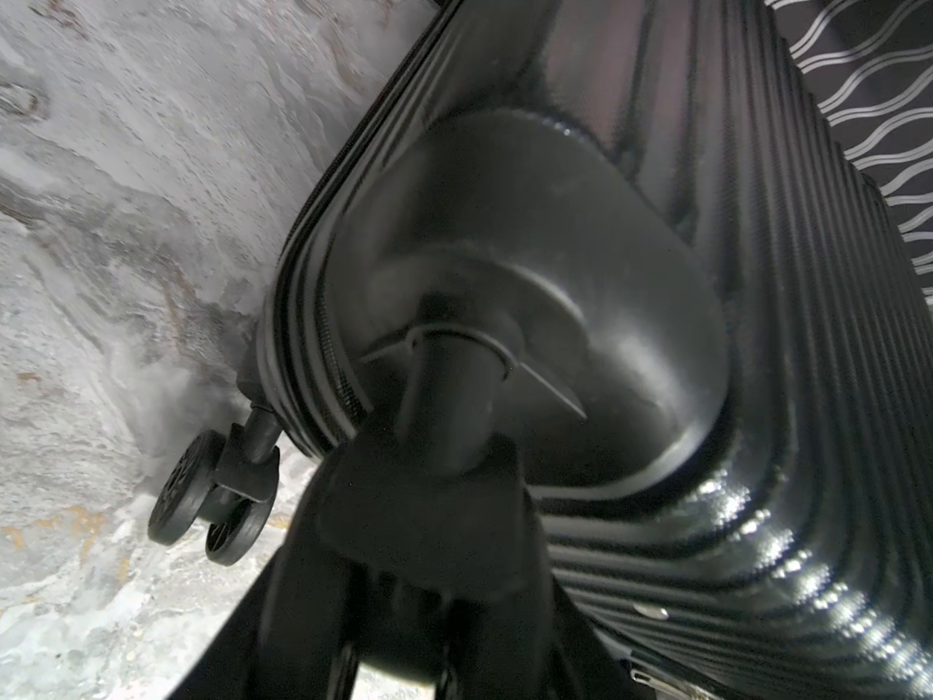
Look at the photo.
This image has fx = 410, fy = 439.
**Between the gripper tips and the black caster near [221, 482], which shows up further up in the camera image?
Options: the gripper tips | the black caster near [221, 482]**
the black caster near [221, 482]

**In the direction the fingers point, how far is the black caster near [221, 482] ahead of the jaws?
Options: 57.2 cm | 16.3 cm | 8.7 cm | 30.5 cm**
8.7 cm

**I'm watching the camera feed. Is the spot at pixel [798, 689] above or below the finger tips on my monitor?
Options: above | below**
below

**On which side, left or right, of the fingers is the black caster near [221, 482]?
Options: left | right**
left

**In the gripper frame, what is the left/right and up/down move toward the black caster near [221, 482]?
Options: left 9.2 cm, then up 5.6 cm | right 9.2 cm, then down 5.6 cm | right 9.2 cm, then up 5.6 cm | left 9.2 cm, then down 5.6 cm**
left 9.2 cm, then down 5.6 cm

